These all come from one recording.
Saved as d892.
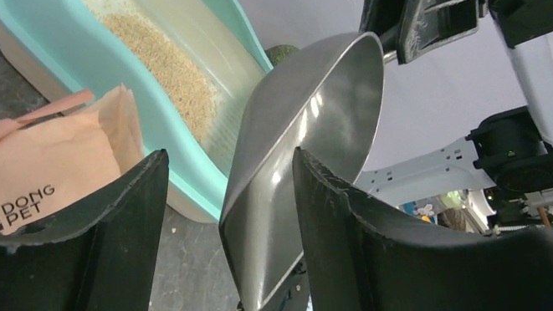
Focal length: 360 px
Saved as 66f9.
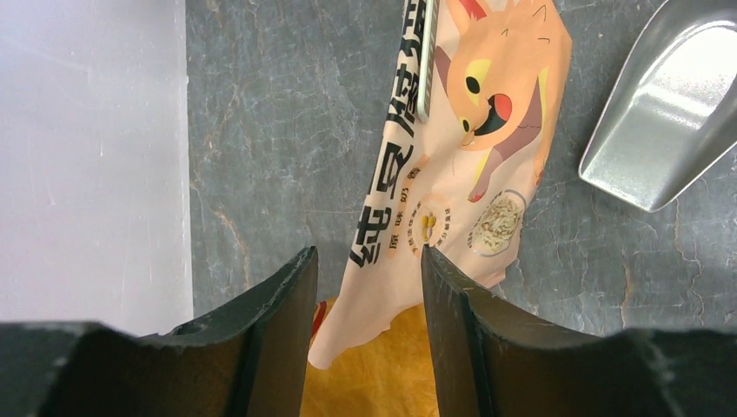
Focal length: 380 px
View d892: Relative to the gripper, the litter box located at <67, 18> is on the left.
